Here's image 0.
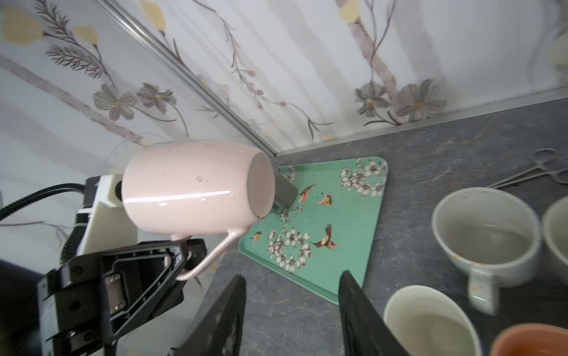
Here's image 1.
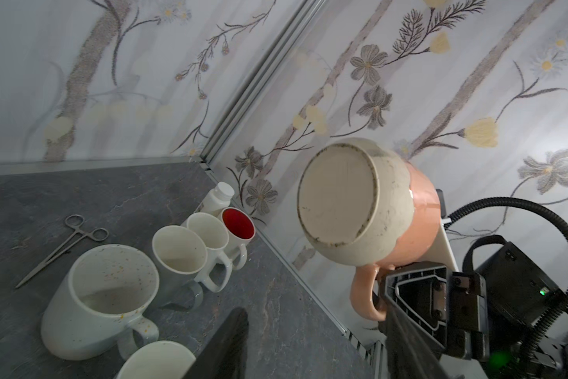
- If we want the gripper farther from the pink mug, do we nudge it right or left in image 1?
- Left.
